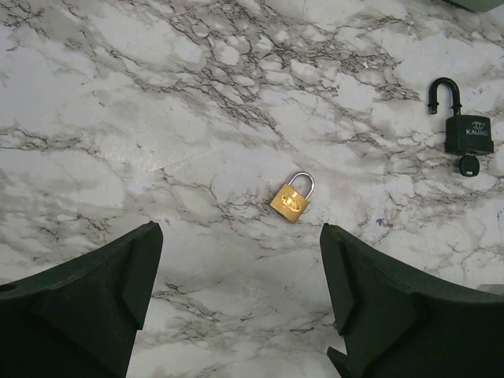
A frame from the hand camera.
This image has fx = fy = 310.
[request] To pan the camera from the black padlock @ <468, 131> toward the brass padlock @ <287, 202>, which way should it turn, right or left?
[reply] Left.
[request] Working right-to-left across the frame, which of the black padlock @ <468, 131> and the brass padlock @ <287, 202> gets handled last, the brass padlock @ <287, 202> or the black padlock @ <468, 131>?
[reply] The brass padlock.
